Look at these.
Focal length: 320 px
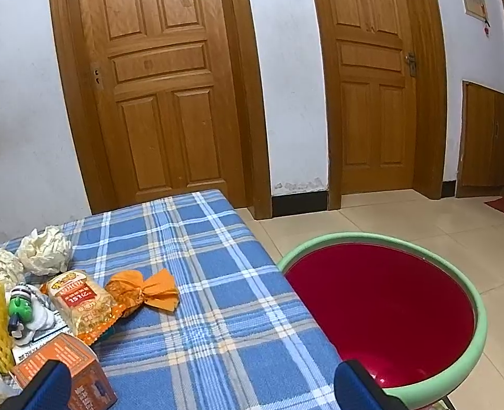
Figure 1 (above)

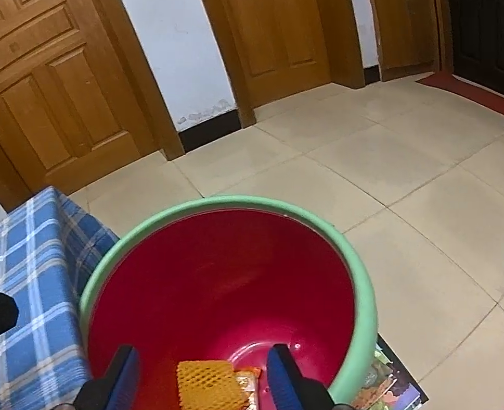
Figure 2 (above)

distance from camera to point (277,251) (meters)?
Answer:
0.317 meters
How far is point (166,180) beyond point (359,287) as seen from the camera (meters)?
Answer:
1.300 meters
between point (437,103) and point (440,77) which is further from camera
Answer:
point (440,77)
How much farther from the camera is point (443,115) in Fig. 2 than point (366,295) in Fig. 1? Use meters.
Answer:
1.150 meters
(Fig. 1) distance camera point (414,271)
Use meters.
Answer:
0.373 meters
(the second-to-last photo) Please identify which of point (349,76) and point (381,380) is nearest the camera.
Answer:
point (381,380)
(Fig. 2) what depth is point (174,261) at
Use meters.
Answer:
0.323 meters
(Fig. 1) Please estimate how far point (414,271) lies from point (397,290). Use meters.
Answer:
0.041 meters
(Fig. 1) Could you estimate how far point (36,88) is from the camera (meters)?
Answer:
1.271 meters
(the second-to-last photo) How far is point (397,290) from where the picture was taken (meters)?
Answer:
0.398 meters
